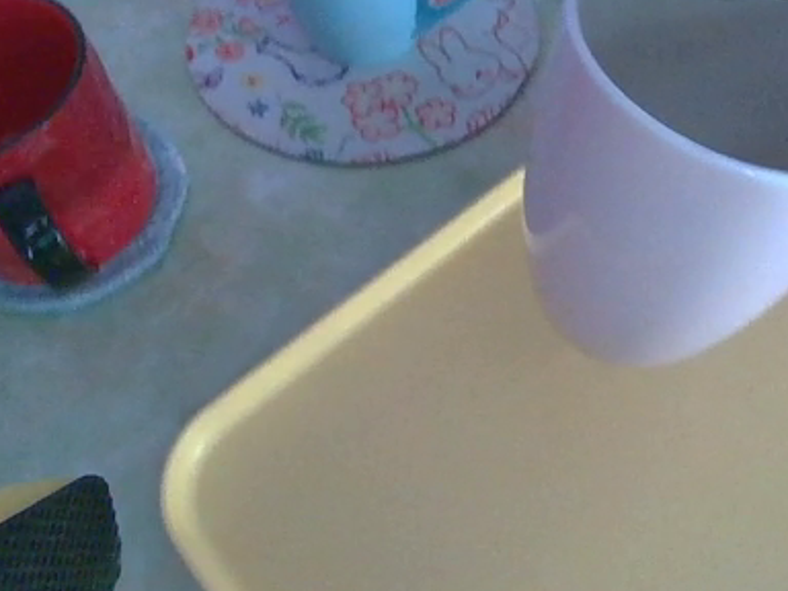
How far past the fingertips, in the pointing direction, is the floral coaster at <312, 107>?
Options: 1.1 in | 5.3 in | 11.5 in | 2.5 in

11.5 in

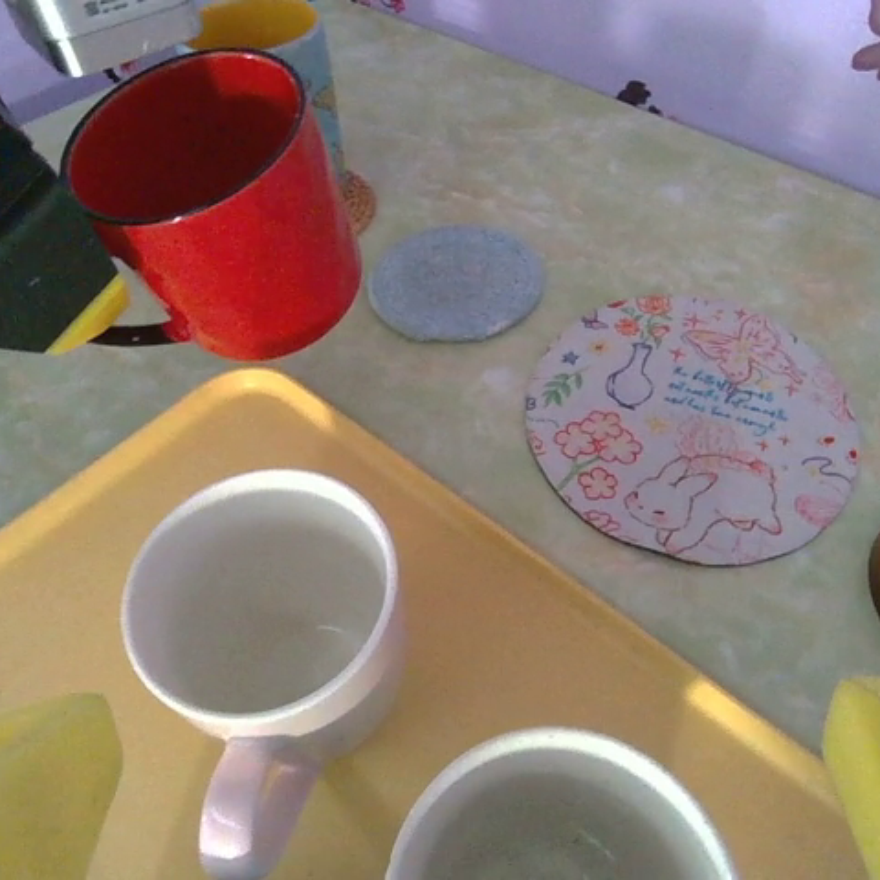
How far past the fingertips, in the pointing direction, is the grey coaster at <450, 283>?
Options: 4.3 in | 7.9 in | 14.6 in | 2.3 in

14.6 in

